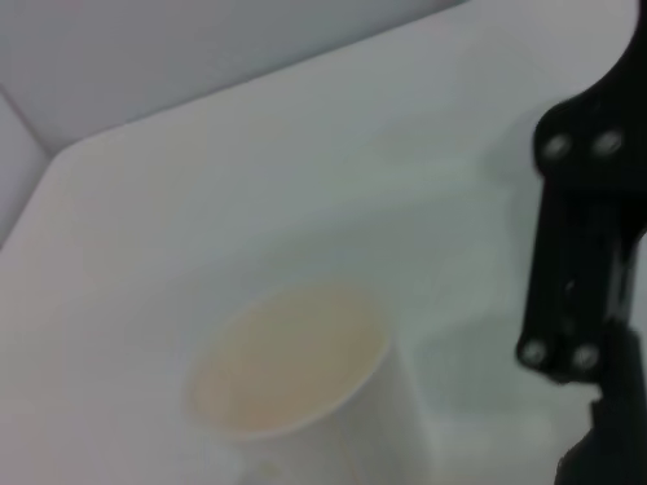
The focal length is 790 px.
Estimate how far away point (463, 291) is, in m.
0.376
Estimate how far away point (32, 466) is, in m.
0.384
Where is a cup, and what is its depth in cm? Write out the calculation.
Position in the image: (300, 384)
Edge pixels: (272, 482), (393, 344)
Apparent size = √((393 − 272)² + (482 − 344)²) = 184 px
Physical size ≈ 6.1 cm
Depth = focal length × physical size / apparent size = 790 × 6.1 / 184 = 26.2 cm
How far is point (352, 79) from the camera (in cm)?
59.6
